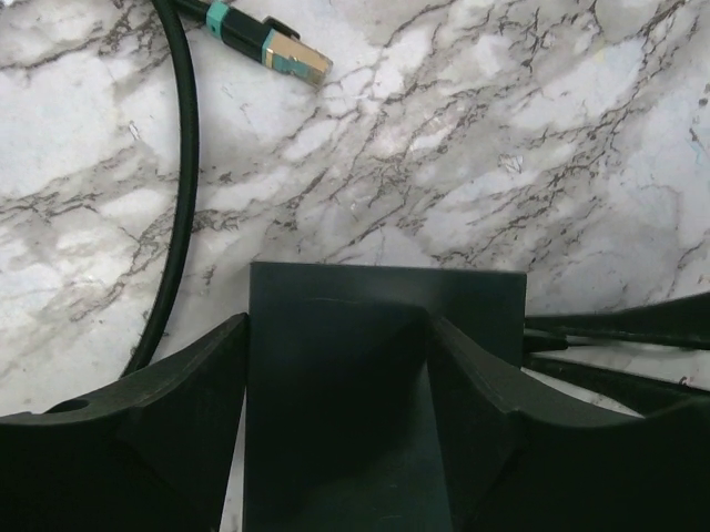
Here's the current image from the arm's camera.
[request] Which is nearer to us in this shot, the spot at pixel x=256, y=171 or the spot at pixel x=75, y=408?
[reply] spot at pixel x=75, y=408
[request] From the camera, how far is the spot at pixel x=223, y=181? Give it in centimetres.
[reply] 15.9
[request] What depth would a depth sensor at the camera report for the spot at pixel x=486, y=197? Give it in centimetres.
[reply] 18.2
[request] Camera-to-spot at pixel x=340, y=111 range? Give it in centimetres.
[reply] 16.7
